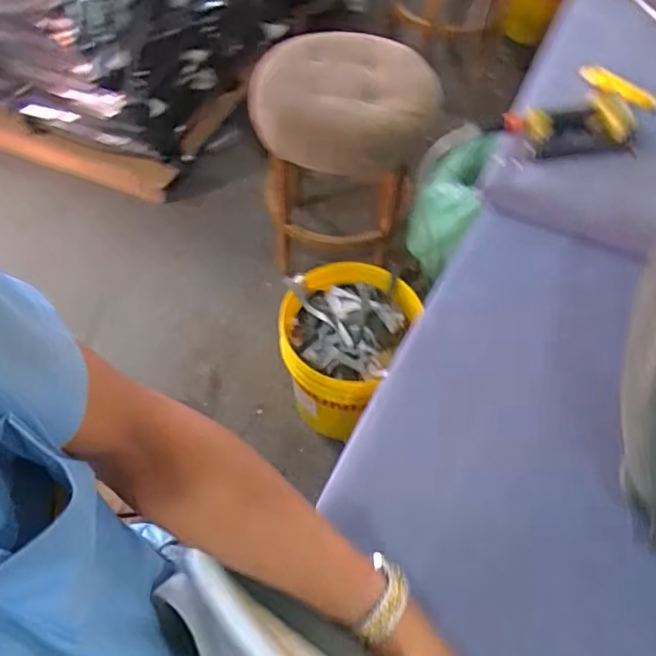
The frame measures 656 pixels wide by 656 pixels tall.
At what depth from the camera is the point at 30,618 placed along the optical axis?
25.7 centimetres

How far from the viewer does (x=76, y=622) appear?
0.292 m

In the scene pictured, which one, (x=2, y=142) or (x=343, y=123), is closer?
(x=343, y=123)

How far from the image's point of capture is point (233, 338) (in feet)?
5.537

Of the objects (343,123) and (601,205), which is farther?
(343,123)

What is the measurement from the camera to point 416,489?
0.804 metres

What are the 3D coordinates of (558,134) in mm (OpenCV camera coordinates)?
(397, -334, 971)

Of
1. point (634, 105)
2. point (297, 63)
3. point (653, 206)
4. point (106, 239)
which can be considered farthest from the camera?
point (106, 239)

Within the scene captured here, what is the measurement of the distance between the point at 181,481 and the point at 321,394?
858 mm

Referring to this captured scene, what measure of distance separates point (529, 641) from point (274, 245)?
139.7 centimetres

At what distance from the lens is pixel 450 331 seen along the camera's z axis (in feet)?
2.697

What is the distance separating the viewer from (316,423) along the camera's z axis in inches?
60.93

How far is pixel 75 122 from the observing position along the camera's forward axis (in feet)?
6.202

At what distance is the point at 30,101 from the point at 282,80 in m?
1.037

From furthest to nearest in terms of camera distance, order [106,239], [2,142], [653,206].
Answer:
1. [2,142]
2. [106,239]
3. [653,206]

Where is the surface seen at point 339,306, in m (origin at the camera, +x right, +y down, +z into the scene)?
(0.026, -0.050, 1.294)

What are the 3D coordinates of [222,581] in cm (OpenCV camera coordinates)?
(-7.6, 18.2, 40.5)

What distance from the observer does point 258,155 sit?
2.011 meters

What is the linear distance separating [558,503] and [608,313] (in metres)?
0.260

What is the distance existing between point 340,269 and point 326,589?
1.044 meters

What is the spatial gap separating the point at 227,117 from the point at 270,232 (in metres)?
0.533

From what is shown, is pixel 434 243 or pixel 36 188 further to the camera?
pixel 36 188

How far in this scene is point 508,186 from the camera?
0.913m
